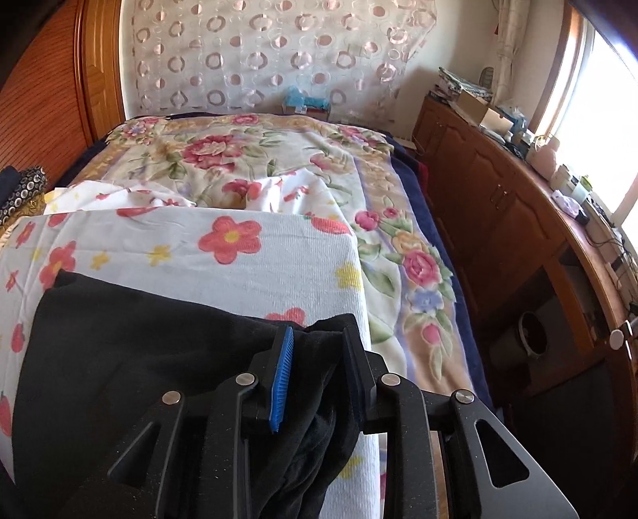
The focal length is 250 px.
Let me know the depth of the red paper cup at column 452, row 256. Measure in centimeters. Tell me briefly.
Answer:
I can't answer that: there isn't a red paper cup in the photo.
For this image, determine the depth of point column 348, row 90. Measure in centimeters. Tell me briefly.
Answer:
Approximately 136.6 centimeters.
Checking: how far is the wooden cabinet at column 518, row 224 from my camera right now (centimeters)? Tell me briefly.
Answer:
74.1 centimeters or so.
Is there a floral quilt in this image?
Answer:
Yes
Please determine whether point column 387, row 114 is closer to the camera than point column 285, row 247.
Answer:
No
